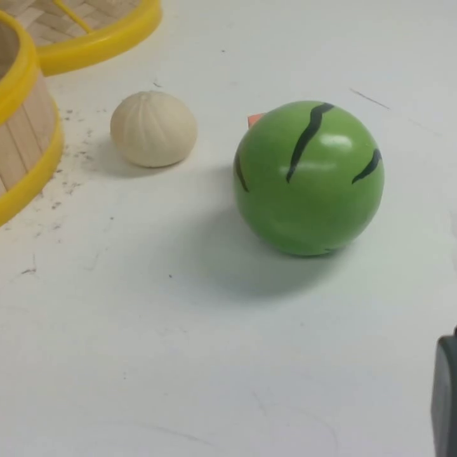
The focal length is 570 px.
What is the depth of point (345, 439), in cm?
23.0
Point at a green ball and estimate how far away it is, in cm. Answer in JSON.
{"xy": [307, 167], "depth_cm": 25.6}
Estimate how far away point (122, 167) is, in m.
0.37
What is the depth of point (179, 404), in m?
0.24
